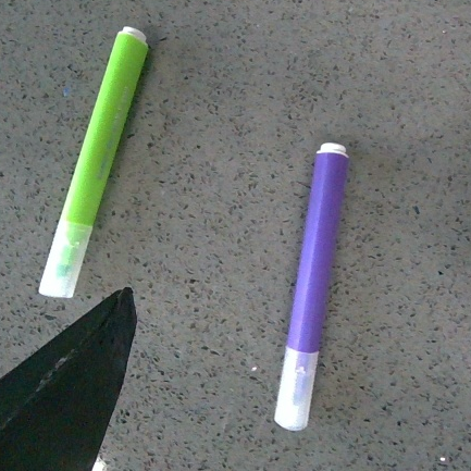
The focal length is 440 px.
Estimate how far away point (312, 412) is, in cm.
20.0
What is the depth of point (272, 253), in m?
0.207
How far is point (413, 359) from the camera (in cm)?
20.3
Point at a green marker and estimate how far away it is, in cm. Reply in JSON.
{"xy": [129, 49], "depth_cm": 20.4}
